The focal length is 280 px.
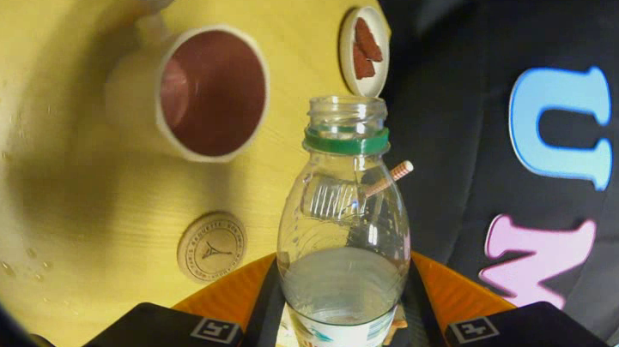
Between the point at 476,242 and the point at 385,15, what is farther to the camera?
the point at 385,15

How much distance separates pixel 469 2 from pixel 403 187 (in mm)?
676

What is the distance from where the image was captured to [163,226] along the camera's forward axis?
0.227m

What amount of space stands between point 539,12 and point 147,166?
0.974 metres

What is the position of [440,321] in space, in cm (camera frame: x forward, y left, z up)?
(7.7, -4.2, -6.1)

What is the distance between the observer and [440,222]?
57.2 centimetres

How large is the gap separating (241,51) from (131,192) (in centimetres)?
15.5

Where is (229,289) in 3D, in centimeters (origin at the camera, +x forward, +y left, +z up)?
(10.9, 3.5, -5.8)

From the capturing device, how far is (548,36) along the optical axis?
0.456 meters

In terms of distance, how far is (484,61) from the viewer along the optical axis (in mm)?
553

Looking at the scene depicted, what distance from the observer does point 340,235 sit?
99mm

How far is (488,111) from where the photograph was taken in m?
0.542

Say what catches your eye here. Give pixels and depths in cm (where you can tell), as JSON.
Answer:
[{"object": "cup", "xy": [203, 93]}, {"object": "round coaster", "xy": [210, 248], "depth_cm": 27.5}, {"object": "small white dish", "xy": [363, 50], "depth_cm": 49.5}, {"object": "bottle", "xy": [344, 235], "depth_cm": 9.8}]

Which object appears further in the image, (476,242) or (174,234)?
(476,242)

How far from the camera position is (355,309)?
0.342 feet

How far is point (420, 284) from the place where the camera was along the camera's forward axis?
4.14 inches

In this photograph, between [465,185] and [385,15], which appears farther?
[385,15]

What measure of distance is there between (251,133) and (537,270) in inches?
26.42
